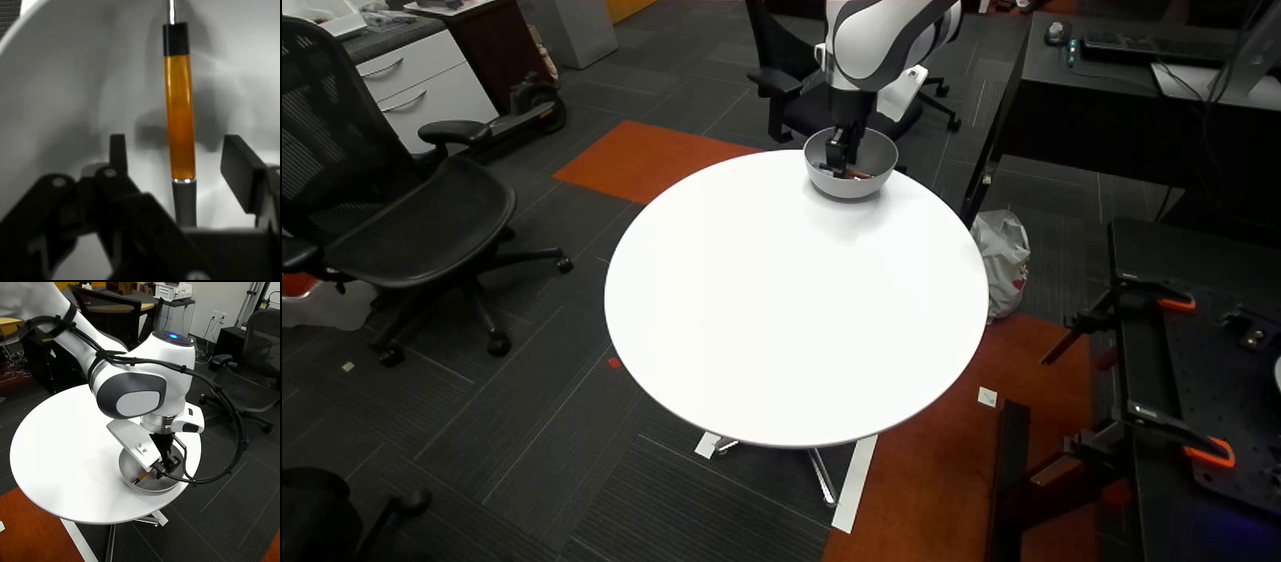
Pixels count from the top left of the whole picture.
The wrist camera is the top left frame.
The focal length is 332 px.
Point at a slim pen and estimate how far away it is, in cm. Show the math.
Pixel: (180, 117)
Endpoints: (167, 113), (192, 112)
Size in the image = √((192 - 167)² + (113 - 112)²) = 25 px
Real size ≈ 1.2 cm
Distance = focal length × real size / size in the image = 332 × 1.2 / 25 = 15.9 cm
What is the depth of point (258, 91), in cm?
17.0
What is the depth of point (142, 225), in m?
0.089
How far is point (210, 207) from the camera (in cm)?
19.0
